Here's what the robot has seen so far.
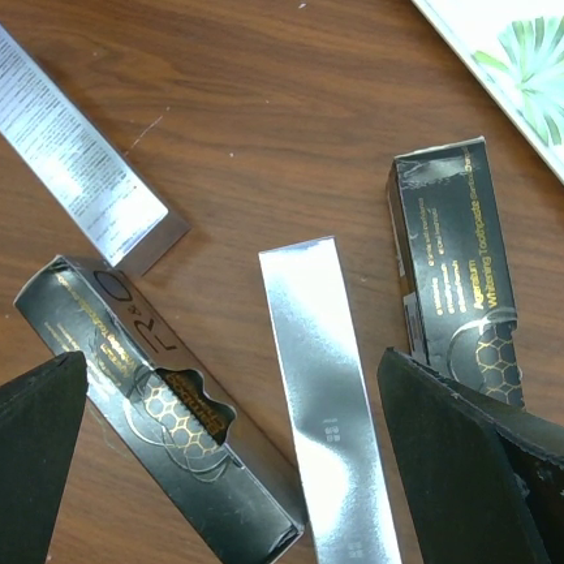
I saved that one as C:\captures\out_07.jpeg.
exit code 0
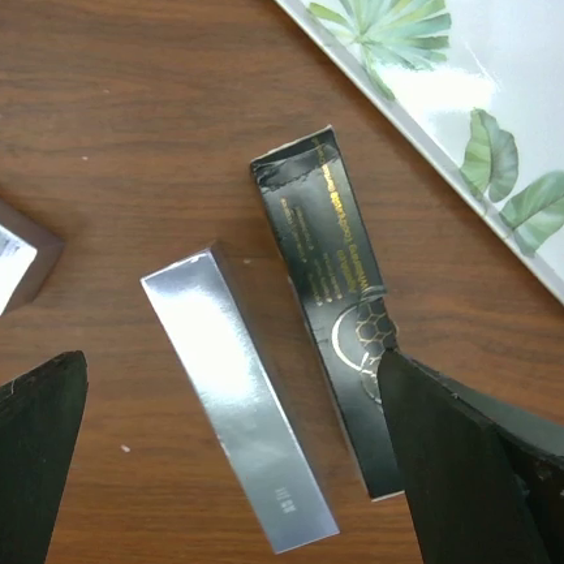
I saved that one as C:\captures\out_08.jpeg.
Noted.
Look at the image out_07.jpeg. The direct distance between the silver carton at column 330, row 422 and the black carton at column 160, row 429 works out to 0.082 m.
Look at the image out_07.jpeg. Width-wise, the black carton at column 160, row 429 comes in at 0.059 m.
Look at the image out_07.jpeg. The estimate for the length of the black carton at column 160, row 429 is 0.185 m.
